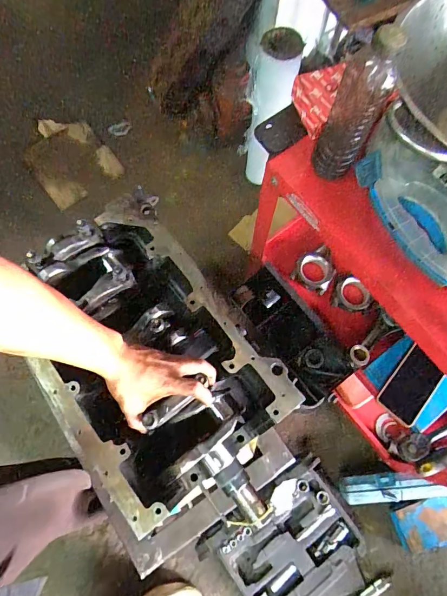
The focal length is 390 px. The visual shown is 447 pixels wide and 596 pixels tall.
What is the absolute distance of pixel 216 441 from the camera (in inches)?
21.80

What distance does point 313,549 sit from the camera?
100.7cm

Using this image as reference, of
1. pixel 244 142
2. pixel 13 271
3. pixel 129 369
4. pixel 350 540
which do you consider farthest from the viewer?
pixel 244 142

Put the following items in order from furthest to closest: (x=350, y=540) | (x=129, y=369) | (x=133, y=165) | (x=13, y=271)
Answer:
1. (x=133, y=165)
2. (x=350, y=540)
3. (x=129, y=369)
4. (x=13, y=271)

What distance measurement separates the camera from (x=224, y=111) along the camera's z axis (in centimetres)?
123.4

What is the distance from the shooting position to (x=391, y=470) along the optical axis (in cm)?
102.6

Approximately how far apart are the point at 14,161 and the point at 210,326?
1.162 metres

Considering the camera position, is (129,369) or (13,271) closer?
(13,271)

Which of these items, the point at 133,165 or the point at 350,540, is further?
the point at 133,165

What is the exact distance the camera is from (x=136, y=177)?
4.829 feet

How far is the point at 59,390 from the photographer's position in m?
0.547

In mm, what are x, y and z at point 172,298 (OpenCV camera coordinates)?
(-81, 1, 623)

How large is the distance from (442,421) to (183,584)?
769 mm

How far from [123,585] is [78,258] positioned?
90.2 cm

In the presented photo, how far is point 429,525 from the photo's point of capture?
3.317 feet

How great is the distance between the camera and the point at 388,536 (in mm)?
1047

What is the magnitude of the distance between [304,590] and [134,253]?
94.5 centimetres

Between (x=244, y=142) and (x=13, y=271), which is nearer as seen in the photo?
(x=13, y=271)

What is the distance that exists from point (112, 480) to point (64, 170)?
128.3cm

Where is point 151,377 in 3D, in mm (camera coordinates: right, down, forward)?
(-93, 103, 500)

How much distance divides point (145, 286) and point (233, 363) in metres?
0.200

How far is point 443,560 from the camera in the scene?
1033mm

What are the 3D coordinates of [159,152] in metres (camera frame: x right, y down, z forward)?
(-0.240, -0.543, 1.446)
